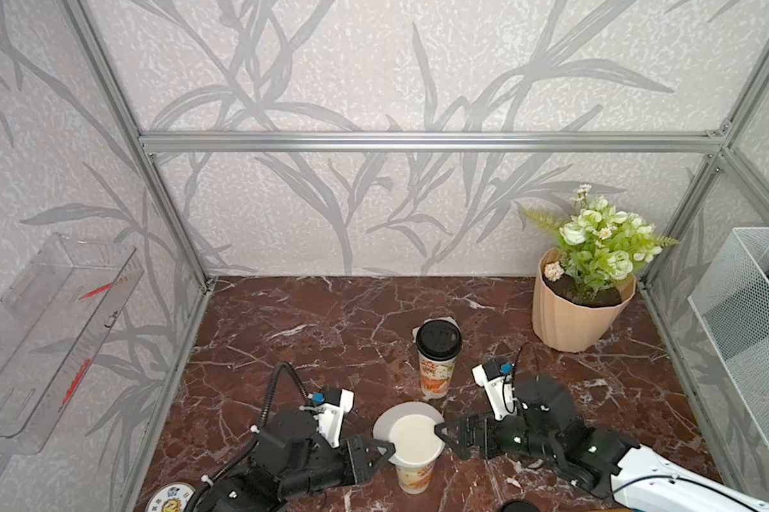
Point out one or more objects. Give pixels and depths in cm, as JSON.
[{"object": "near printed paper cup", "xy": [437, 375], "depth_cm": 91.9}, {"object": "left black cup lid", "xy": [436, 339], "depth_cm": 88.1}, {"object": "pink ribbed flower pot", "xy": [566, 317], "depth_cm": 97.2}, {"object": "green white artificial flowers", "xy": [600, 245], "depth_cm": 85.5}]
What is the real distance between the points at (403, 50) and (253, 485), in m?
0.767
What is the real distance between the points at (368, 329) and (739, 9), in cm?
92.0
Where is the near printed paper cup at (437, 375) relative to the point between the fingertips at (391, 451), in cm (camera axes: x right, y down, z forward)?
8.4, -10.0, 17.5
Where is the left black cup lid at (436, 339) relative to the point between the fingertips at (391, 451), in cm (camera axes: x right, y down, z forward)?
8.0, -17.1, 13.7
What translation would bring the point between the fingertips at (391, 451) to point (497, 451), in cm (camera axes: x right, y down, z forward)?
16.1, -1.0, -3.1
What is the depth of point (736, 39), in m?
0.833
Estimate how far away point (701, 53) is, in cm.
85.2
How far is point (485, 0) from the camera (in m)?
0.791
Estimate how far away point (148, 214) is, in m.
1.035
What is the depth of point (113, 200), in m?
0.918
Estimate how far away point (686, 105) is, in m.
0.923
